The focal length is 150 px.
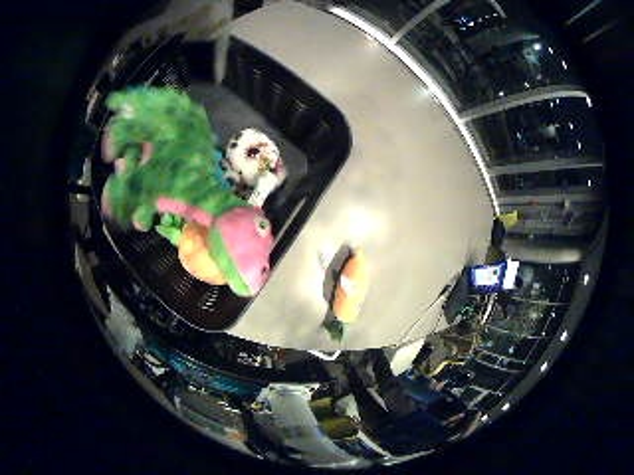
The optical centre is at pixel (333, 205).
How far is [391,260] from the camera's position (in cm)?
36.0

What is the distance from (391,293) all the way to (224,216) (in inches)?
17.42

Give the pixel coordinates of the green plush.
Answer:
(165, 157)

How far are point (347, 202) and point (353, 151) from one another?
116 millimetres

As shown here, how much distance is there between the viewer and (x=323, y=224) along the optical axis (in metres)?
0.290

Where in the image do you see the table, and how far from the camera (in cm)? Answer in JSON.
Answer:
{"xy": [407, 179], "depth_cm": 39.0}

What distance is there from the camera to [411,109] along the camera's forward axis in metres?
0.415

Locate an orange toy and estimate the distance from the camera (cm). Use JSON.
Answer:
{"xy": [347, 282], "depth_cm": 23.3}

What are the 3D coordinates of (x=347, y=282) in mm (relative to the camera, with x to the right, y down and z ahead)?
(20, 145, 233)

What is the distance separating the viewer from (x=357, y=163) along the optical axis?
1.064ft

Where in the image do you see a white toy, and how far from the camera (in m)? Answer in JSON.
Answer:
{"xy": [254, 159], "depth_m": 0.168}

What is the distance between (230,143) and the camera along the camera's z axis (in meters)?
0.165

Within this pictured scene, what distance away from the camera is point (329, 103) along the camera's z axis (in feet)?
0.485

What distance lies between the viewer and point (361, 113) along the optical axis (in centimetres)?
33.3

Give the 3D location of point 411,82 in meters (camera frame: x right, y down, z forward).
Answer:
(0.287, -0.444, 0.430)

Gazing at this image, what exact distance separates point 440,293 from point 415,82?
0.893 m

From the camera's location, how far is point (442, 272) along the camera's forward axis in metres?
0.479

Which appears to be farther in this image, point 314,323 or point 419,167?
point 419,167

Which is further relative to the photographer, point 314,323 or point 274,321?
point 314,323

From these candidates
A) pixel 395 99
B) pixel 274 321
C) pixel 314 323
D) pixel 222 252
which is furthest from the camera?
pixel 395 99

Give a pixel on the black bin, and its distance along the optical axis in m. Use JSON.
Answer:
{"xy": [316, 119], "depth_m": 0.181}

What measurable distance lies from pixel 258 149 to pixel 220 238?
0.130 meters
